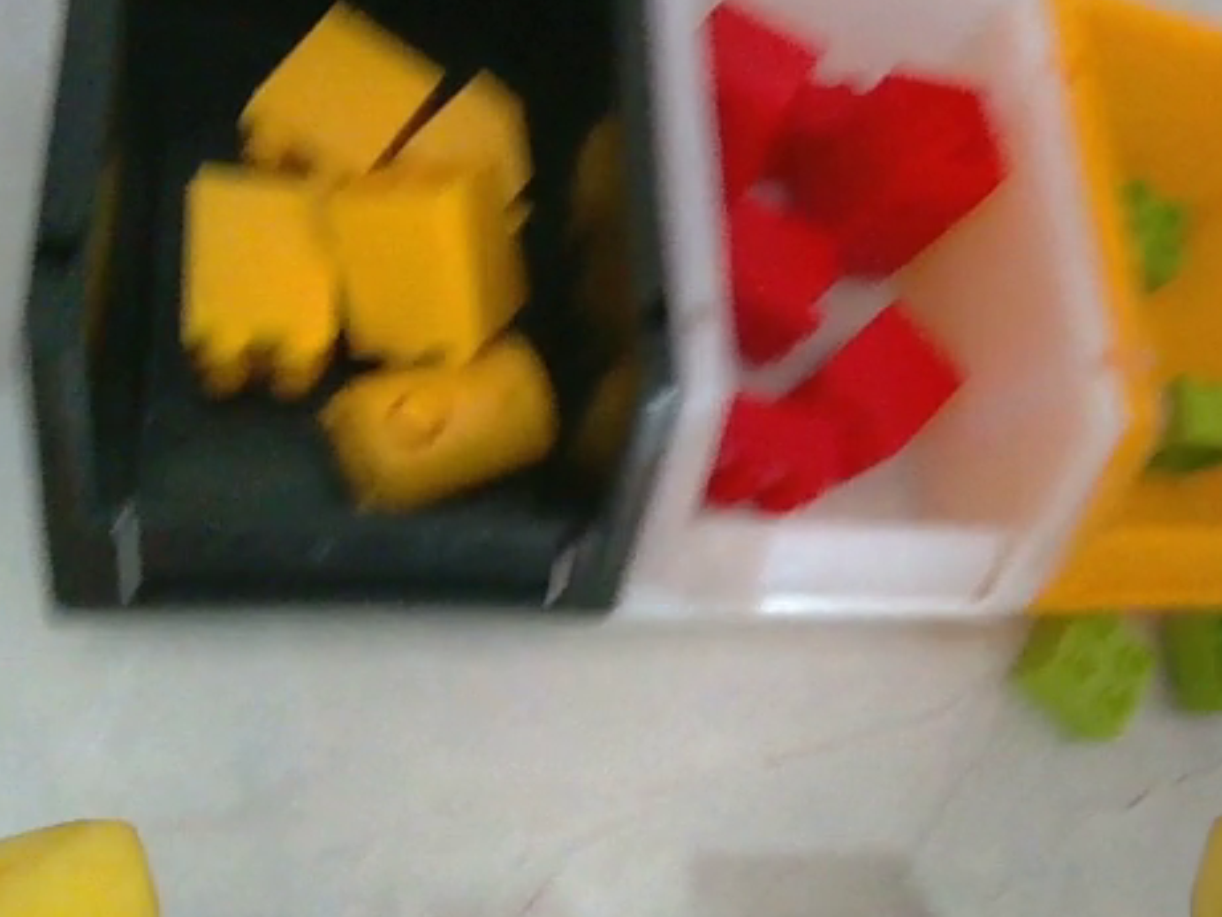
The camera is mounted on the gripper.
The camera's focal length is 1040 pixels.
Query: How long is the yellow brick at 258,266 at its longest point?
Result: approx. 4.5 cm
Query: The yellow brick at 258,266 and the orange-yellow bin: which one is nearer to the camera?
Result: the yellow brick
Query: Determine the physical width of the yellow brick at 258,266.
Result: approx. 3.2 cm
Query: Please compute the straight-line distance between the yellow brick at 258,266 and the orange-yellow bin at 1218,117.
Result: approx. 31.0 cm
